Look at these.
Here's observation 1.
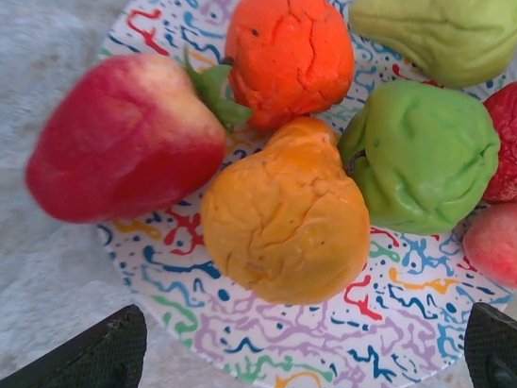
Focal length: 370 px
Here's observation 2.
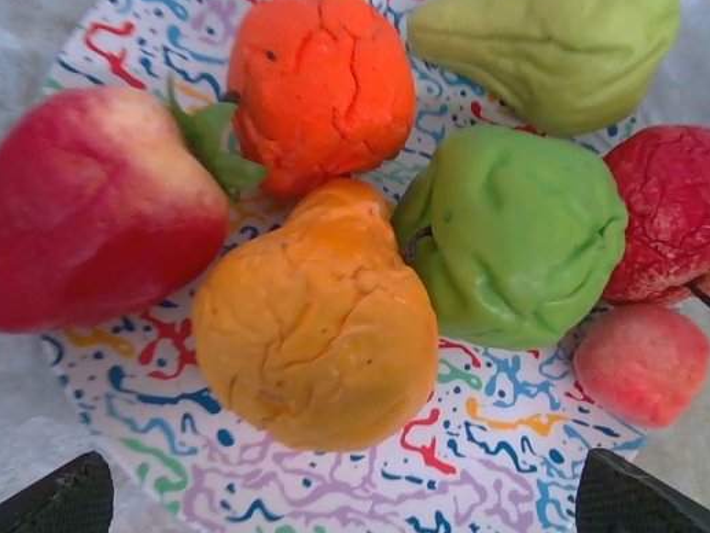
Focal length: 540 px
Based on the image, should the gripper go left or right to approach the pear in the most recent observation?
right

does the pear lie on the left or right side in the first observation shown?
right

